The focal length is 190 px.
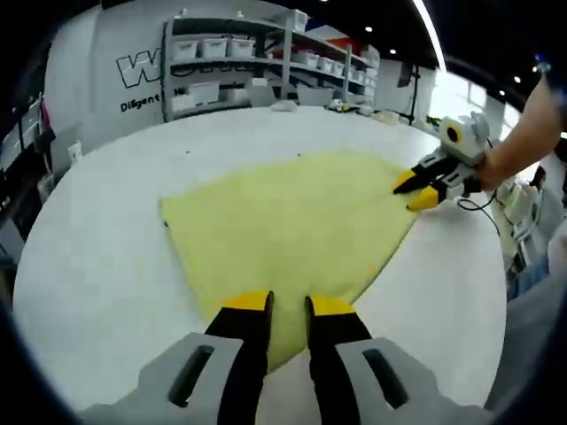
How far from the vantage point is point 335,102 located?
108.5 centimetres

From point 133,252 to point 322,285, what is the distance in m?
0.180

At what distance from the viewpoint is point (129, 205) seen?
19.3 cm

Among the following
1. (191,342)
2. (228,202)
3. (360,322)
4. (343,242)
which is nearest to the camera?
(191,342)

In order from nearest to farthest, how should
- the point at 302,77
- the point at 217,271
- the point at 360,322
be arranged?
the point at 360,322, the point at 217,271, the point at 302,77

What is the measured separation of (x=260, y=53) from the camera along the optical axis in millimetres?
2127

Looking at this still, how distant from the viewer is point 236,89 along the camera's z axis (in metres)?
1.843

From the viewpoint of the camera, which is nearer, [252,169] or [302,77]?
[252,169]

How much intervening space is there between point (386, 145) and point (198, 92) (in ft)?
6.885

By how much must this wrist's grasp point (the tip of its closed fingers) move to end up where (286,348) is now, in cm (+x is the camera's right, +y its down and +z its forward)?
(0.2, 3.2, -3.2)

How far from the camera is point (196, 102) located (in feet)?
5.585

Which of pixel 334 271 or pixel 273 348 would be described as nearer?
pixel 273 348

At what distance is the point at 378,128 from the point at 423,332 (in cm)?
91.4

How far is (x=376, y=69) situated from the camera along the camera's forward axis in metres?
3.490

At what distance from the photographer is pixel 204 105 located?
64.19 inches

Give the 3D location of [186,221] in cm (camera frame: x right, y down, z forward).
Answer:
(-10.1, 1.0, 17.0)

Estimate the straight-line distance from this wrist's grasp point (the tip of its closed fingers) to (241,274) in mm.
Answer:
33

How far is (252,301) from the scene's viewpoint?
97 mm

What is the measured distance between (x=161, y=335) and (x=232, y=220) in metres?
0.124

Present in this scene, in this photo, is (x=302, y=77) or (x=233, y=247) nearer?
(x=233, y=247)

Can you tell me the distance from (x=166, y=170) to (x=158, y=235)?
0.170 metres

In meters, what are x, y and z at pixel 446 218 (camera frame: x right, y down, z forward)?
(0.254, 0.010, 0.221)

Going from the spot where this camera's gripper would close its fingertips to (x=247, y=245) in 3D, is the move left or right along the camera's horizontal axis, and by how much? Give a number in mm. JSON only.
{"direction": "left", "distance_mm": 31}

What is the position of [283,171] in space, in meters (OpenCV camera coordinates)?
(-0.006, -0.060, 0.273)

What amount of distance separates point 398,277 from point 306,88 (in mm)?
1529

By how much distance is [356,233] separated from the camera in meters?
0.180

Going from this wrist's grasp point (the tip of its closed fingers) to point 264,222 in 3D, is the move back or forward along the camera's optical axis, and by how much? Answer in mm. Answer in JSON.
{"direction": "forward", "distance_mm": 54}
